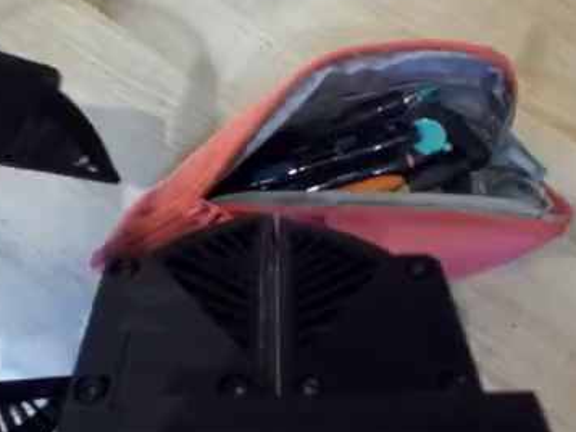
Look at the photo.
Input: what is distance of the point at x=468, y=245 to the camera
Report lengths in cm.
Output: 26
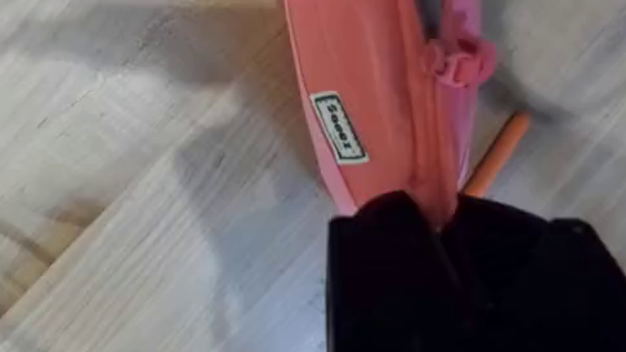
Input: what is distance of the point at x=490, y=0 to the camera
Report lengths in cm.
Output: 26
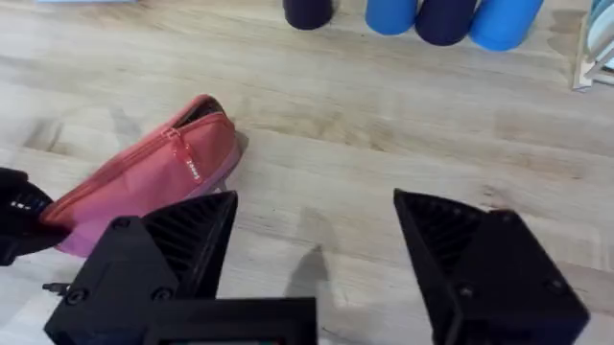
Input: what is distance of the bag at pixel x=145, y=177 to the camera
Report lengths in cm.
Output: 37
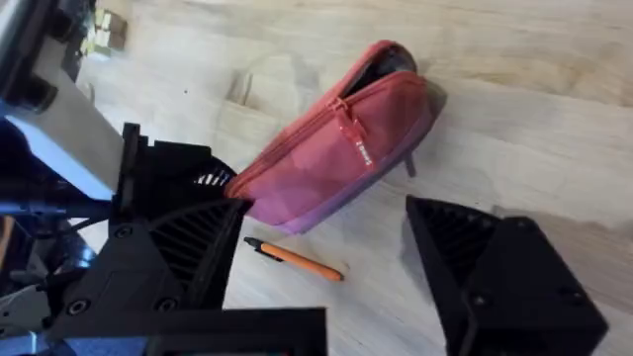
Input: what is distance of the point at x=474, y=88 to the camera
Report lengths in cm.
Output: 32
